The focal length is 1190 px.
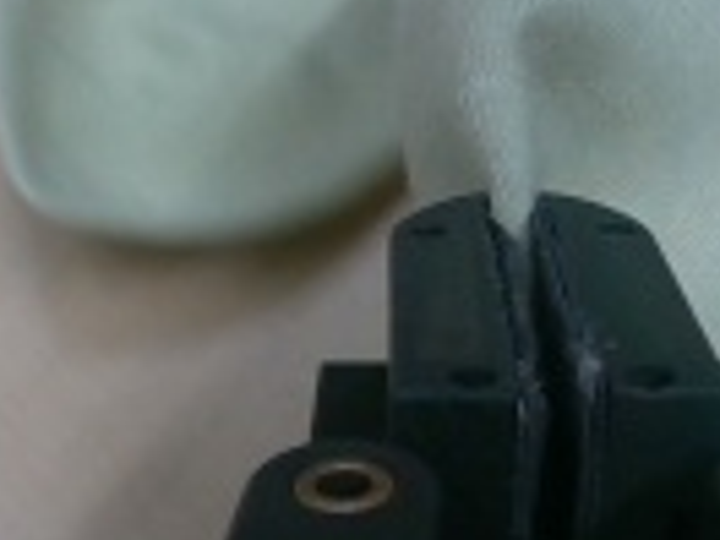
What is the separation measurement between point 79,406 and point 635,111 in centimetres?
8.5

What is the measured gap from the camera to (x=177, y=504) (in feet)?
0.524

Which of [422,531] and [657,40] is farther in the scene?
[657,40]

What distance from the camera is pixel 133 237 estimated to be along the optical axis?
175 millimetres

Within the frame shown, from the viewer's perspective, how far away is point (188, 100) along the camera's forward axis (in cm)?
18.7

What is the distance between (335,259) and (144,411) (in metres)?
0.036

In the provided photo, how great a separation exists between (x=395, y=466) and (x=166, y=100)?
122 millimetres

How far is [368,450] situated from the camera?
0.257 ft

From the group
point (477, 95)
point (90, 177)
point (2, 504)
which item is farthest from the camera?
point (90, 177)

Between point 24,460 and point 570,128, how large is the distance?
8.5 centimetres

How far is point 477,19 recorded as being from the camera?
4.80 inches

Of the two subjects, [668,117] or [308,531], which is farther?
[668,117]

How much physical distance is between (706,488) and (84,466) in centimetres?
10.7

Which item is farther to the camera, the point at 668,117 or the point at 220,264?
the point at 220,264

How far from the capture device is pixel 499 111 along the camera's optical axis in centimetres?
12.1

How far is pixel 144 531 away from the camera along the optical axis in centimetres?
15.8

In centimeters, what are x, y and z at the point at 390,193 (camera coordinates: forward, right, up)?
(18.1, 0.5, 1.2)

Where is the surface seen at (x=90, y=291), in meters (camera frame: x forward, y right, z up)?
(0.173, -0.039, -0.003)

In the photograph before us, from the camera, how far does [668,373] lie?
82mm

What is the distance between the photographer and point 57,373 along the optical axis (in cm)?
16.7

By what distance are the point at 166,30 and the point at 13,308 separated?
53mm

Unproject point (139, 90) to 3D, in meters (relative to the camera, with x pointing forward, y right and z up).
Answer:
(0.188, -0.035, 0.028)

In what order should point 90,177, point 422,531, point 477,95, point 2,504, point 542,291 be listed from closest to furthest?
1. point 422,531
2. point 542,291
3. point 477,95
4. point 2,504
5. point 90,177
